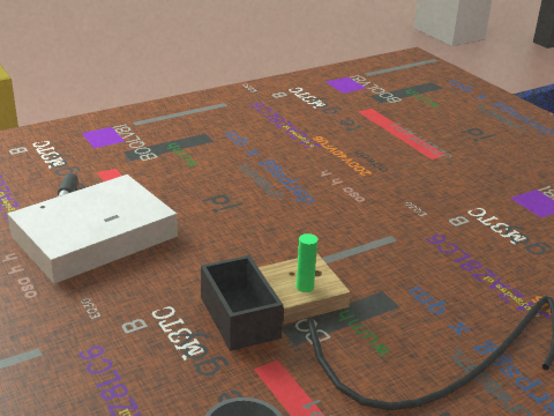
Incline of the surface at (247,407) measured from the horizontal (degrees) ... 88°
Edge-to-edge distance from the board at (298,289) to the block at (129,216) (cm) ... 10.8 cm
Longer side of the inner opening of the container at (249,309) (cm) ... 6.8 cm
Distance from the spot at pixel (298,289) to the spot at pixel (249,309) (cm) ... 7.0 cm
